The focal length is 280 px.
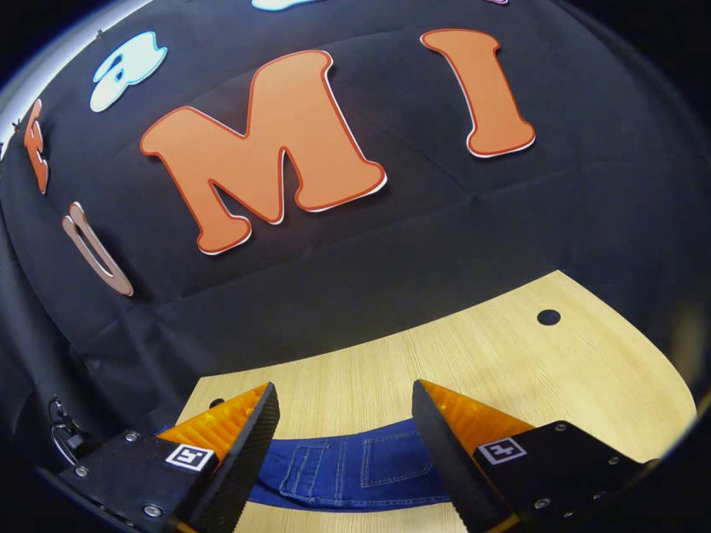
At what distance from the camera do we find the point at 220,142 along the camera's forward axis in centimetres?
34.7

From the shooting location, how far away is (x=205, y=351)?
0.603m

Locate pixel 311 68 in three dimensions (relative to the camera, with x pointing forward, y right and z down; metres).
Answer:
(0.302, -0.058, -0.339)

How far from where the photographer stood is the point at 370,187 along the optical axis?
1.367 feet

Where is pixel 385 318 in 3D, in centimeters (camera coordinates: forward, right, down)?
(60.3, 6.9, 13.3)

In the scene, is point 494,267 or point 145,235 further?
point 494,267

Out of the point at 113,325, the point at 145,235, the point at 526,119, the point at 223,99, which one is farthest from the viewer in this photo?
the point at 113,325

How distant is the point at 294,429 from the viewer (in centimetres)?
45.3

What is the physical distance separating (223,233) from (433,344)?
50.3 cm

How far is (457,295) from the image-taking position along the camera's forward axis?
59.2 cm

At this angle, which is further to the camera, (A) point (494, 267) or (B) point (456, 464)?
(A) point (494, 267)

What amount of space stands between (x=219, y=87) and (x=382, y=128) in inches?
10.77

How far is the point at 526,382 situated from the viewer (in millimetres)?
370

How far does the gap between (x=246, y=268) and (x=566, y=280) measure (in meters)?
0.763

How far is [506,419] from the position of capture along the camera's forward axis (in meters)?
0.089

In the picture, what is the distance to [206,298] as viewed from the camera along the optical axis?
510 mm

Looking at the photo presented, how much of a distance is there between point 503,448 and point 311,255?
445 millimetres
